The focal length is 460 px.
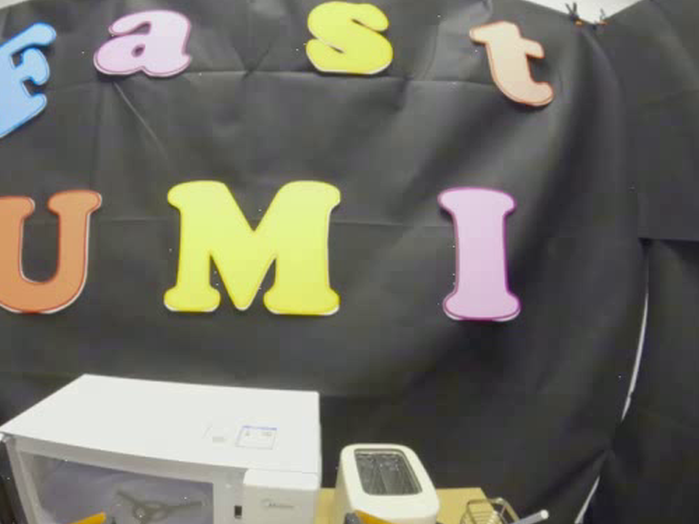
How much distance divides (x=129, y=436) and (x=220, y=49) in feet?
3.112

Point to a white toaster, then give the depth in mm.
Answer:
(387,485), 529 mm

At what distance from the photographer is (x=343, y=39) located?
0.947 metres

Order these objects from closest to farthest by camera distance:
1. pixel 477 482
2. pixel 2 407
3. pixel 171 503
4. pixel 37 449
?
pixel 37 449
pixel 171 503
pixel 2 407
pixel 477 482

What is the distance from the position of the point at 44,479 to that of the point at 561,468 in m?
1.117

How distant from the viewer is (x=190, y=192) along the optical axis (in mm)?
915

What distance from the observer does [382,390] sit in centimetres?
90.4

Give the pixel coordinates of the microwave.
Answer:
(171, 485)

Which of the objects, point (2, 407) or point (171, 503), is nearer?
point (171, 503)

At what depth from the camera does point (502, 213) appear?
943 mm

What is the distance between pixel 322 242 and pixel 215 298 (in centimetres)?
25.8

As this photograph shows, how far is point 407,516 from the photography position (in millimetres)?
467

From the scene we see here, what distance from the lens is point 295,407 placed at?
599mm

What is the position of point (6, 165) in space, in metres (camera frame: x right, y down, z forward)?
(-0.742, -0.300, 0.786)

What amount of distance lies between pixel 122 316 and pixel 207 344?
0.204 meters

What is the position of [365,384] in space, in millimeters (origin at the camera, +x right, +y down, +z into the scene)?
(40, 285, 902)

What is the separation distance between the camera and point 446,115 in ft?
3.128

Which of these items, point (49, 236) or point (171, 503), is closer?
point (171, 503)

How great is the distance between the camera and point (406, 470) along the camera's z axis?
579 millimetres
